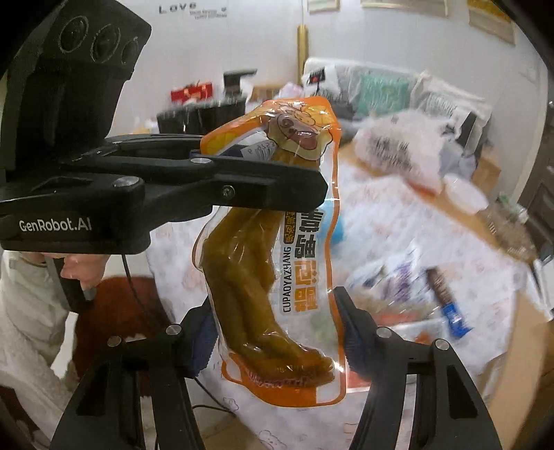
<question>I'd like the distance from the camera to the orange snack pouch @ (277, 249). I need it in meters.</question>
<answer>0.097 meters</answer>
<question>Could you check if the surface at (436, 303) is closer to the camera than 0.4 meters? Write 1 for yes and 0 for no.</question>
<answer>1</answer>
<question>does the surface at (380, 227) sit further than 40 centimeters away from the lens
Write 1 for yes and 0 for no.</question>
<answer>0</answer>
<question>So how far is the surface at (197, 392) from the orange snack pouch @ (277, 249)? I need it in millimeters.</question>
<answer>172 millimeters</answer>
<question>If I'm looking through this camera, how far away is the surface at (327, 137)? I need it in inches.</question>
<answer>3.7 inches</answer>
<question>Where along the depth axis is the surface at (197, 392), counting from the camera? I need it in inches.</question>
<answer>6.0 inches</answer>
